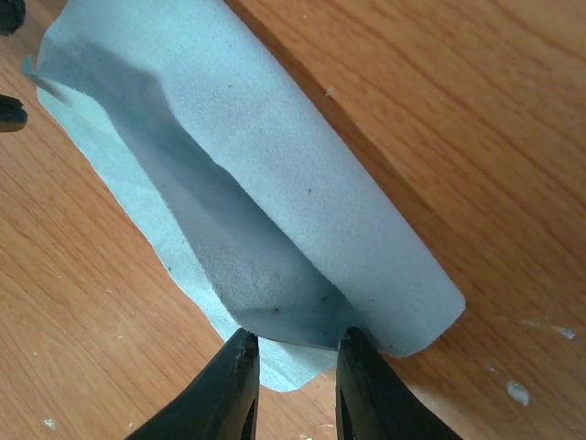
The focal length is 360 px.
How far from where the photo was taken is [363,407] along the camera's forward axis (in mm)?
64

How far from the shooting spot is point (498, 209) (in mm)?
78

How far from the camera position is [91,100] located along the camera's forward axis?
4.19 inches

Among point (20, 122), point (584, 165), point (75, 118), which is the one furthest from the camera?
point (75, 118)

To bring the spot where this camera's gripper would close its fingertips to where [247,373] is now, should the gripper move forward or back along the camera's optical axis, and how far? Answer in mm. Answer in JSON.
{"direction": "back", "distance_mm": 18}

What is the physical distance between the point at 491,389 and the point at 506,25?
0.266ft

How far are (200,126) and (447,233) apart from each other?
0.219ft

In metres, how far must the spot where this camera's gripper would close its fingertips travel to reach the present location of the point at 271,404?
0.029

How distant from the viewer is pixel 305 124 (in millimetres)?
82

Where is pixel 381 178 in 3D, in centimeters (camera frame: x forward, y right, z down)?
(8.5, 2.1, -1.0)

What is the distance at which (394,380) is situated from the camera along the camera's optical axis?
65 mm

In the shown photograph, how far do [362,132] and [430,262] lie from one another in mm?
34

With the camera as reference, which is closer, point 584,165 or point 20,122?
point 584,165

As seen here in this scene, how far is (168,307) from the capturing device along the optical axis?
4.64 inches

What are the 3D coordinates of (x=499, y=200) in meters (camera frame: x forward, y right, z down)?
(0.077, 0.045, -0.004)

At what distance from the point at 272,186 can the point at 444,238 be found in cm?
4.2

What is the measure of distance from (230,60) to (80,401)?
0.479ft

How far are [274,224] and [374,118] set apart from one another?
0.036m

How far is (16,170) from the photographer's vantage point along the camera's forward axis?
0.437 ft

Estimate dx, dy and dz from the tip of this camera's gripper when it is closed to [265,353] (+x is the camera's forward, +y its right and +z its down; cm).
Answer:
(0.8, -1.0, 0.7)

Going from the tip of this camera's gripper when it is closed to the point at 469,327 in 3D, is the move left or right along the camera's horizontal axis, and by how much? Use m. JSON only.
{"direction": "right", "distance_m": 0.040}

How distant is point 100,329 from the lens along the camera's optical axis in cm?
13.2

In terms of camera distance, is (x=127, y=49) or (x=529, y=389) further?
(x=127, y=49)

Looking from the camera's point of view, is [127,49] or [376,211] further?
[127,49]

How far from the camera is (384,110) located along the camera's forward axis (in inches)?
3.24

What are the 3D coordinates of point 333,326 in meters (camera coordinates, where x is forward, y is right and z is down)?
(0.091, 0.010, 0.027)

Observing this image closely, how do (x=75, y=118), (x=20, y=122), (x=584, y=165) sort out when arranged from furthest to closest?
1. (x=75, y=118)
2. (x=20, y=122)
3. (x=584, y=165)
